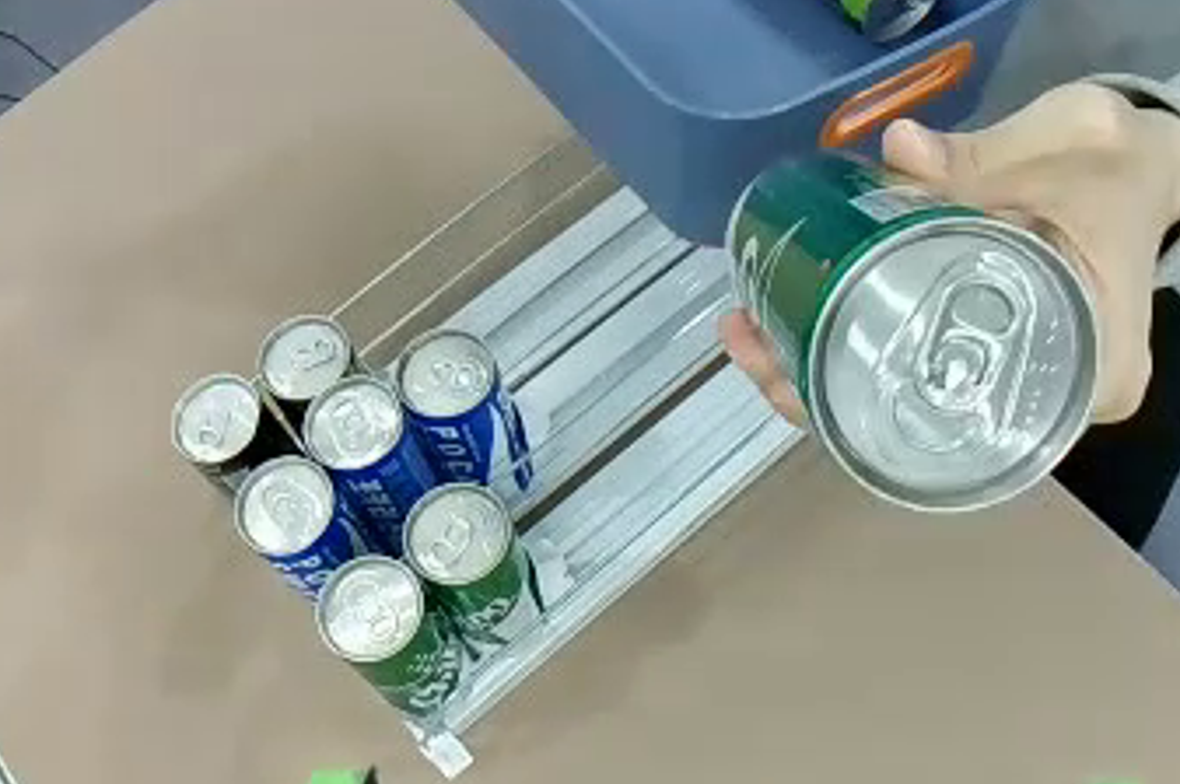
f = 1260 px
I'm curious how wide the green can at (379, 628) is.
45 millimetres
What's the z-distance of the green can at (379, 628) from the camera?
567 millimetres
